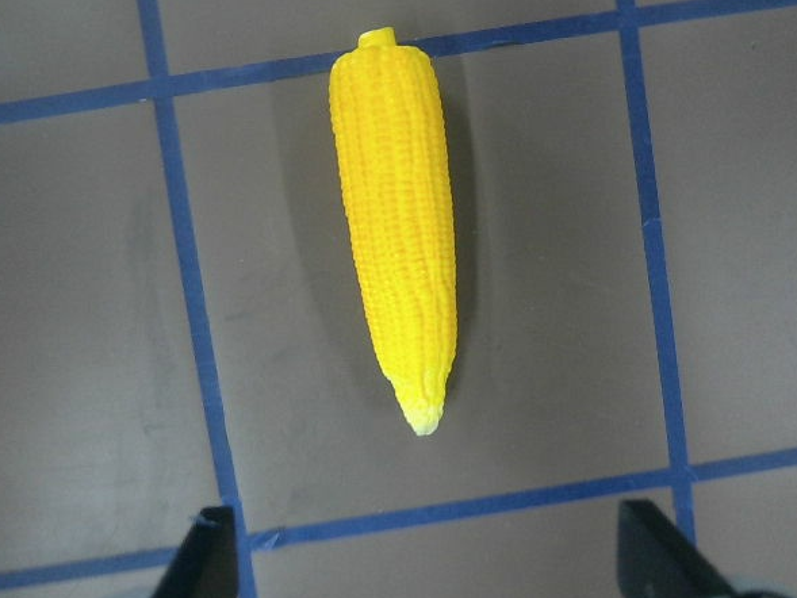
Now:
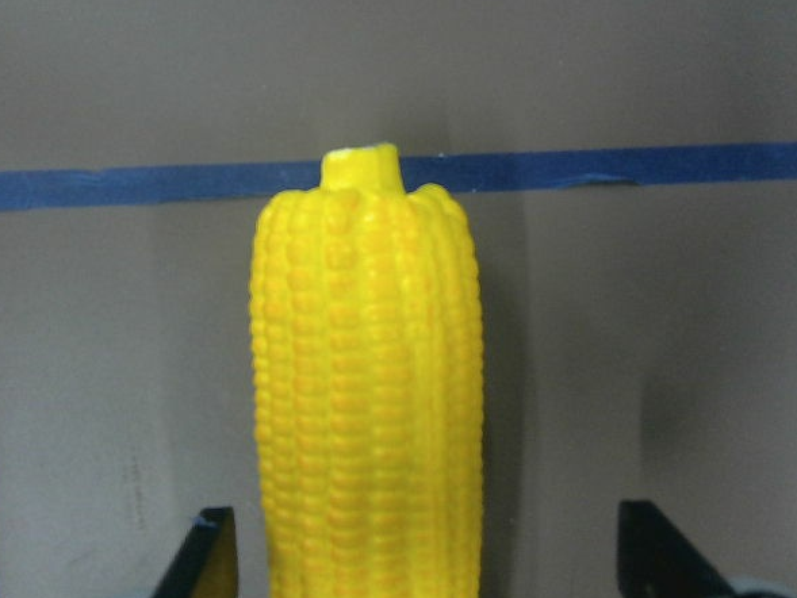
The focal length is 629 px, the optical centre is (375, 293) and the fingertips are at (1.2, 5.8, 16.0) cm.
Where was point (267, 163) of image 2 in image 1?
[326, 53]
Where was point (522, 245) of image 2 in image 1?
[464, 83]
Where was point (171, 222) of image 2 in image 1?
[280, 91]
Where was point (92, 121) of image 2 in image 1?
[234, 40]
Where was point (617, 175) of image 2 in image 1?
[509, 39]
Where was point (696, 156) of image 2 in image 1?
[549, 25]
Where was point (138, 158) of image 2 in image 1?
[260, 57]
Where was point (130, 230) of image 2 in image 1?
[259, 98]
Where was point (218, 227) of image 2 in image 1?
[305, 91]
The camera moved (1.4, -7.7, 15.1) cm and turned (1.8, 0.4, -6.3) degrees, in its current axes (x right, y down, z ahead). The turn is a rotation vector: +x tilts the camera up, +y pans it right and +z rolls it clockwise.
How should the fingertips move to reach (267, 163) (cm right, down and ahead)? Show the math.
Match in image 1: (326, 53)
Lens distortion: small
With the camera's turn undone = (326, 53) rotated by (-1.8, -0.4, 6.3) degrees = (347, 71)
Disparity in y = 71 - 163 = -92 px
Pixels from centre = 71 - 293 = -222 px
Depth = (focal length · move down - pixels from centre · move ahead) / disparity = (629 · (-7.7) - (-222) · 15.1) / (-92) = (-4843.3 - (-3352.2)) / (-92) = -1491.1 / (-92) = 16.2 cm
Right of the camera = (x - centre x) · depth / focal length = (267 - 375) · 16.2 / 629 = -2.8 cm
Down from the camera = (y - centre y) · depth / focal length = (163 - 293) · 16.2 / 629 = -3.3 cm
From the fingertips = (right, down, depth) - fingertips = (-2.8, -3.3, 16.2) - (1.2, 5.8, 16.0) = (-4.0, -9.1, 0.2) cm
Between the fingers? no
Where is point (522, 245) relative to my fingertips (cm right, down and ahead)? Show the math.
Match in image 1: (464, 83)
Lens distortion: small
With the camera's turn undone = (464, 83) rotated by (-1.8, -0.4, 6.3) degrees = (480, 116)
Disparity in y = 116 - 245 = -129 px
Pixels from centre = 116 - 293 = -177 px
Depth = (focal length · move down - pixels from centre · move ahead) / disparity = (629 · (-7.7) - (-177) · 15.1) / (-129) = (-4843.3 - (-2672.7)) / (-129) = -2170.6 / (-129) = 16.8 cm
Right of the camera = (x - centre x) · depth / focal length = (522 - 375) · 16.8 / 629 = 3.9 cm
Down from the camera = (y - centre y) · depth / focal length = (245 - 293) · 16.8 / 629 = -1.3 cm
From the fingertips = (right, down, depth) - fingertips = (3.9, -1.3, 16.8) - (1.2, 5.8, 16.0) = (2.7, -7.1, 0.8) cm
Between the fingers? no
